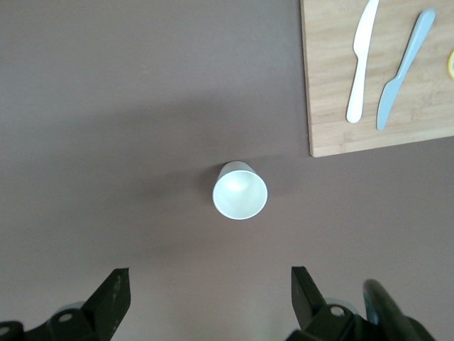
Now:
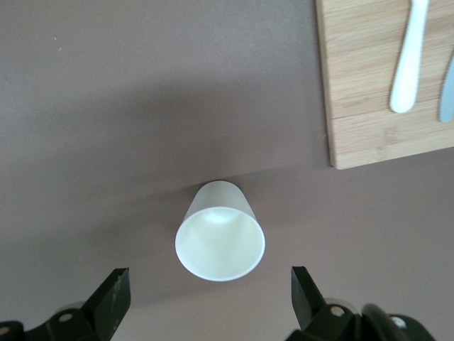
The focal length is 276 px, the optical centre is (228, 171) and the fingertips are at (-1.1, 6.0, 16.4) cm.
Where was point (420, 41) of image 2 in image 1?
[363, 80]
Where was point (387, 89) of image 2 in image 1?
[345, 107]
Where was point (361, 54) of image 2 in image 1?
[329, 86]
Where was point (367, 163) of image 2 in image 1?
[333, 153]
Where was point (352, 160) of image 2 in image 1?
[324, 151]
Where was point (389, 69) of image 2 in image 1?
[346, 96]
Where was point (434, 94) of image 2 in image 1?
[373, 112]
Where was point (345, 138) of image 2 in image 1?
[319, 136]
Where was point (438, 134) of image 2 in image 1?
[377, 138]
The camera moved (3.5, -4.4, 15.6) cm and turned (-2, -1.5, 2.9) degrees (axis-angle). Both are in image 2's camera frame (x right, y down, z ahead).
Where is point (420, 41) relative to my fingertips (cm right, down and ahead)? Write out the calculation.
Same point in image 1: (363, 80)
Lens distortion: small
Corrected for the turn = (363, 80) rotated by (2, 1.5, -2.9) degrees = (369, 61)
Disparity in x = 369 - 420 = -51 px
Pixels from centre = 369 - 228 = 141 px
Depth = (focal length * move right - pixels from centre * move ahead) / disparity = (276 * 3.5 - 141 * 15.6) / (-51) = (966 - 2199.6) / (-51) = -1233.6 / (-51) = 24.2 cm
Right of the camera ~ 17.1 cm
Down from the camera ~ -11.5 cm
From the fingertips = (right, down, depth) - fingertips = (17.1, -11.5, 24.2) - (-1.1, 6.0, 16.4) = (18.2, -17.5, 7.8) cm
If I closed now, would that point be between the fingertips? no
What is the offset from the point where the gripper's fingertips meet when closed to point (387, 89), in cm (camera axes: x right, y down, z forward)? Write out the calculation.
Same point in image 1: (345, 107)
Lens distortion: small
Corrected for the turn = (345, 107) rotated by (2, 1.5, -2.9) degrees = (351, 90)
Disparity in x = 351 - 387 = -36 px
Pixels from centre = 351 - 228 = 123 px
Depth = (focal length * move right - pixels from centre * move ahead) / disparity = (276 * 3.5 - 123 * 15.6) / (-36) = (966 - 1918.8) / (-36) = -952.8 / (-36) = 26.5 cm
Right of the camera ~ 15.5 cm
Down from the camera ~ -8.0 cm
From the fingertips = (right, down, depth) - fingertips = (15.5, -8.0, 26.5) - (-1.1, 6.0, 16.4) = (16.6, -14.0, 10.1) cm
If I closed now, would that point be between the fingertips? no
